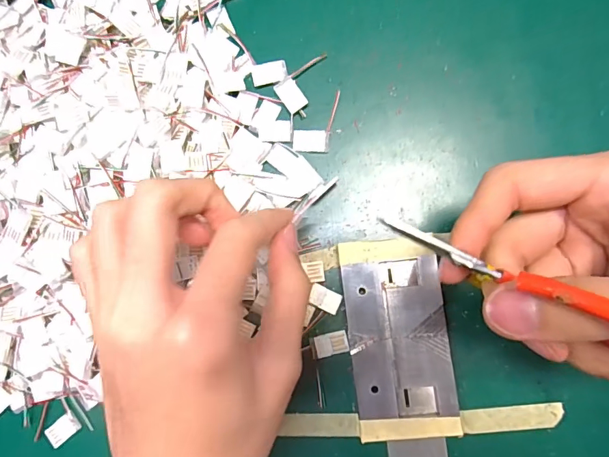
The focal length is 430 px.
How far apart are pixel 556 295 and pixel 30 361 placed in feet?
0.820

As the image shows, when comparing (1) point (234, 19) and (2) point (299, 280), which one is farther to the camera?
(1) point (234, 19)

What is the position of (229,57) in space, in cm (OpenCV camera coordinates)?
(-4.3, -9.9, 24.9)

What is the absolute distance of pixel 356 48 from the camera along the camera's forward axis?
0.246 meters

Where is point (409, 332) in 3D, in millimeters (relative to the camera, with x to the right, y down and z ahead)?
(53, 52, 221)

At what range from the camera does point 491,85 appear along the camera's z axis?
23.6 cm

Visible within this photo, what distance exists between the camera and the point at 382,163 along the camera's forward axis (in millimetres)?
240

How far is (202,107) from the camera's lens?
239mm

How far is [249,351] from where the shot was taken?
17.0 cm

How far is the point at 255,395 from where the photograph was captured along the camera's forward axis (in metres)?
0.161

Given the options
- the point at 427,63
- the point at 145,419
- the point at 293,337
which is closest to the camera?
the point at 145,419

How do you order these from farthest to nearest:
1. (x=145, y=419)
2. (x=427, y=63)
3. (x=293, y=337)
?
(x=427, y=63) > (x=293, y=337) > (x=145, y=419)

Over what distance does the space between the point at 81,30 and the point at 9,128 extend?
68 millimetres

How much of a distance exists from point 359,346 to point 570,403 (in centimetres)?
10.7

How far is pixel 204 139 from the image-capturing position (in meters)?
0.236

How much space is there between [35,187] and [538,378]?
0.277 metres

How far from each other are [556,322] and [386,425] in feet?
0.361

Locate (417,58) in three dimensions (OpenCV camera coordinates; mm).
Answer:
(63, -95, 243)

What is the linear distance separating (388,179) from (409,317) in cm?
7.5

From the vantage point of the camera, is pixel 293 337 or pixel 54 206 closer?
pixel 293 337

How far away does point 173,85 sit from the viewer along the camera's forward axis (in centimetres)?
23.8

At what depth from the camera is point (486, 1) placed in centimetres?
24.0

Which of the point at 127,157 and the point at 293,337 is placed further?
the point at 127,157
